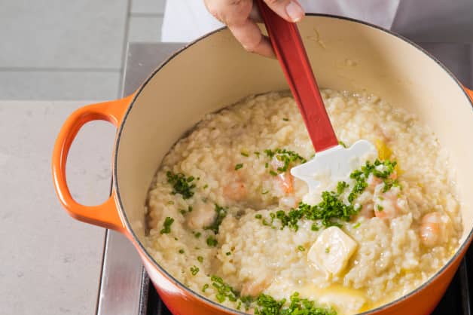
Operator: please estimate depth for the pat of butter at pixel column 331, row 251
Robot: 788 millimetres
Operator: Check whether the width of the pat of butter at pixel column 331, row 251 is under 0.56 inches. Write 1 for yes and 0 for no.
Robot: 0
